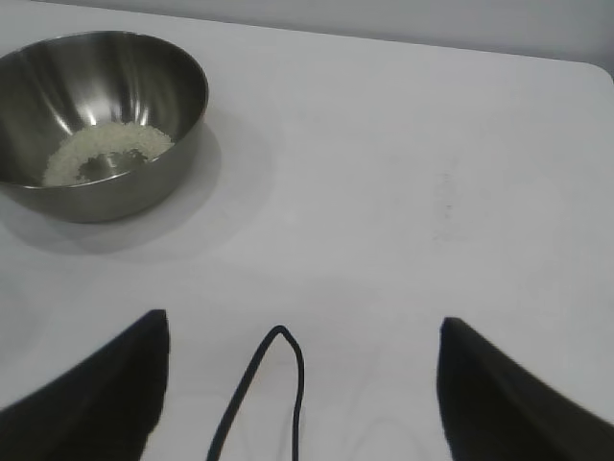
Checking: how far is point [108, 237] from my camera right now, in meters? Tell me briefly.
The camera sees point [108, 237] at a depth of 0.42 meters.

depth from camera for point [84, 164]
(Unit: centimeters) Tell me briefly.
Measured from the camera, point [84, 164] is 46 centimeters away.

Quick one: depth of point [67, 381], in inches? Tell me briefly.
From the lens, point [67, 381] is about 3 inches away.

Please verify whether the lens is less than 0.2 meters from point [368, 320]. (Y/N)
N.

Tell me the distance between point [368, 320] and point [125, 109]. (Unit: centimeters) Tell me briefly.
The Euclidean distance from point [368, 320] to point [125, 109] measures 32 centimeters.

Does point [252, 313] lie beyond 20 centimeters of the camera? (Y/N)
Y.

